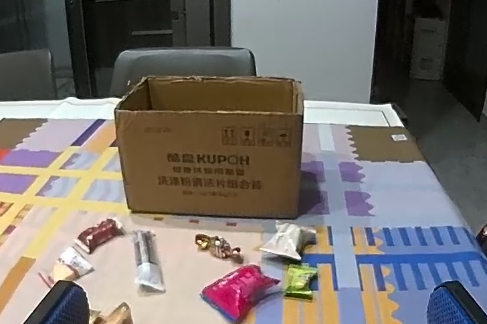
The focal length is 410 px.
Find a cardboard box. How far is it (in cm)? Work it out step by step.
Pixel: (202, 145)
Edges: (117, 142), (301, 149)
Span in pixels = sqrt((301 - 117)^2 + (149 - 142)^2) = 184 px
Real span: about 23.1 cm
Depth = focal length * real span / span in pixels = 410 * 23.1 / 184 = 51.5 cm
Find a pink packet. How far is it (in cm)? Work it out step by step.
Pixel: (243, 286)
Edges: (217, 309), (259, 268)
Span in pixels = sqrt((259 - 217)^2 + (309 - 268)^2) = 59 px
Real span: about 6.1 cm
Depth = focal length * real span / span in pixels = 410 * 6.1 / 59 = 42.4 cm
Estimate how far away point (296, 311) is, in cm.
40.6
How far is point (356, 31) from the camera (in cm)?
159.7
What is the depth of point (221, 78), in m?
0.609
